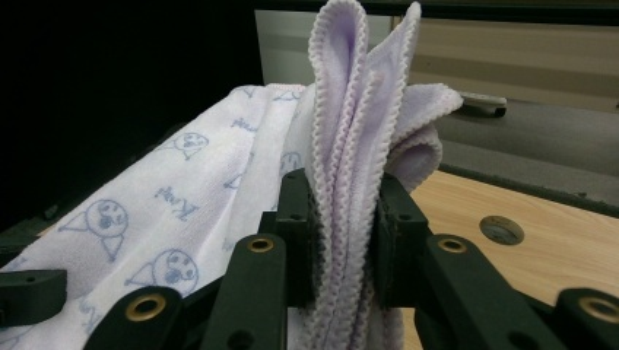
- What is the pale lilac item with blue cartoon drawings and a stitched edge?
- A cloth or towel
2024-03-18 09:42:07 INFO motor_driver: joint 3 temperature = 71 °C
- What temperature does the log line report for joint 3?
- 71 °C
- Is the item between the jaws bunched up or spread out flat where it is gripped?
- Bunched up
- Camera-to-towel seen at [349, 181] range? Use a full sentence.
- The z-distance from the camera to the towel seen at [349, 181] is 0.089 meters.
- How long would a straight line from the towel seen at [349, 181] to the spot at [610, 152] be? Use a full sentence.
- A straight line from the towel seen at [349, 181] to the spot at [610, 152] would be 1.880 meters long.
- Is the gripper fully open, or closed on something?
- Closed on something
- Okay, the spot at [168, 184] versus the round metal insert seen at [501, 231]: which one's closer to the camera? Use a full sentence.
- Checking the spot at [168, 184] against the round metal insert seen at [501, 231], the one with less depth is the spot at [168, 184].
